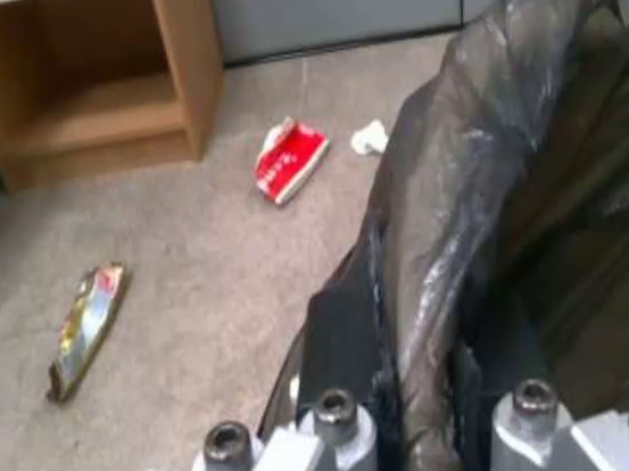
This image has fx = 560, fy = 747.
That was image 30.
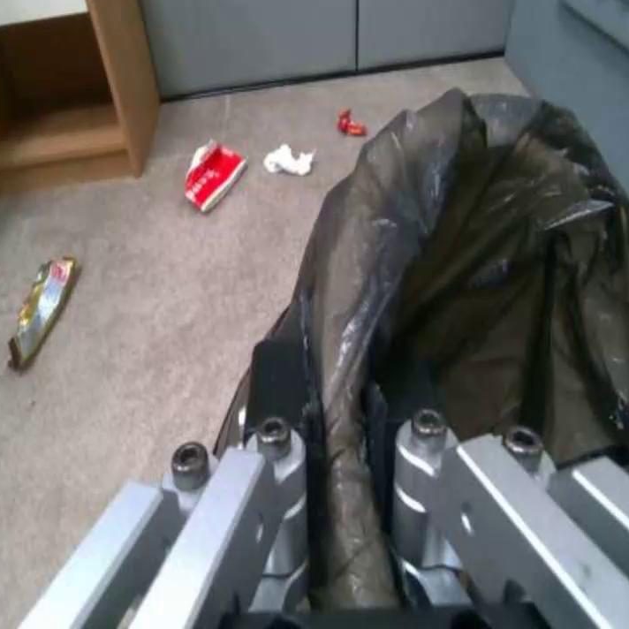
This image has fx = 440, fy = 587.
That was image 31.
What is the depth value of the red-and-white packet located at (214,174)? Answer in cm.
approx. 94.9cm

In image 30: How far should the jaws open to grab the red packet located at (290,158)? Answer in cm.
approx. 9.4cm

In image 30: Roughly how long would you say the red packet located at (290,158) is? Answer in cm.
approx. 14.8cm

